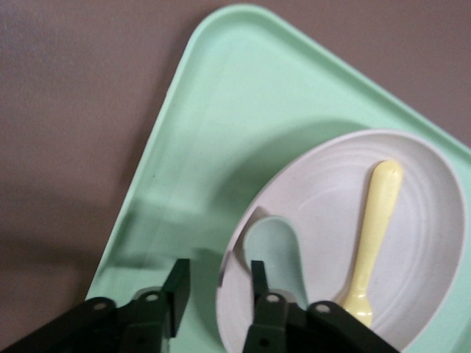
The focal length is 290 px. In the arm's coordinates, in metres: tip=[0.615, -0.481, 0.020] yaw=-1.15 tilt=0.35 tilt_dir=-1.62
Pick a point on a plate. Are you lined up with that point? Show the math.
Plate: at (318, 191)
Going straight down, the gripper lands at: (219, 287)
Gap right in the image ≈ 0.068 m
Gap up in the image ≈ 0.047 m
Image right, in the arm's axes = (cos(yaw), sin(yaw)) = (cos(-1.15), sin(-1.15)) = (0.408, -0.913)
Image up, in the arm's axes = (-sin(yaw), cos(yaw)) = (0.913, 0.408)
Move = gap right × image right + gap up × image up = 0.068 × (0.408, -0.913) + 0.047 × (0.913, 0.408) = (0.071, -0.043) m
New position = tip + move = (0.615, -0.481) + (0.071, -0.043) = (0.686, -0.524) m
Distance to move = √(0.071² + (-0.043)²) = 0.083 m
Lined up (within 0.02 m)? 0.083 ≥ 0.02, so no
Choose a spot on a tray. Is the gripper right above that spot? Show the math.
Tray: at (257, 95)
Going straight down, the gripper lands at: (219, 287)
Gap right in the image ≈ 0.031 m
Gap up in the image ≈ 0.107 m
Image right, in the arm's axes = (cos(yaw), sin(yaw)) = (cos(-1.15), sin(-1.15)) = (0.408, -0.913)
Image up, in the arm's axes = (-sin(yaw), cos(yaw)) = (0.913, 0.408)
Move = gap right × image right + gap up × image up = 0.031 × (0.408, -0.913) + 0.107 × (0.913, 0.408) = (0.110, 0.015) m
New position = tip + move = (0.615, -0.481) + (0.110, 0.015) = (0.725, -0.466) m
Distance to move = √(0.110² + 0.015²) = 0.111 m
Lined up (within 0.02 m)? 0.111 ≥ 0.02, so no
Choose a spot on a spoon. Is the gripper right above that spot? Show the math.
Spoon: at (386, 178)
Going straight down, the gripper lands at: (219, 287)
Gap right in the image ≈ 0.114 m
Gap up in the image ≈ 0.053 m
Image right, in the arm's axes = (cos(yaw), sin(yaw)) = (cos(-1.15), sin(-1.15)) = (0.408, -0.913)
Image up, in the arm's axes = (-sin(yaw), cos(yaw)) = (0.913, 0.408)
Move = gap right × image right + gap up × image up = 0.114 × (0.408, -0.913) + 0.053 × (0.913, 0.408) = (0.095, -0.082) m
New position = tip + move = (0.615, -0.481) + (0.095, -0.082) = (0.710, -0.563) m
Distance to move = √(0.095² + (-0.082)²) = 0.125 m
Lined up (within 0.02 m)? 0.125 ≥ 0.02, so no
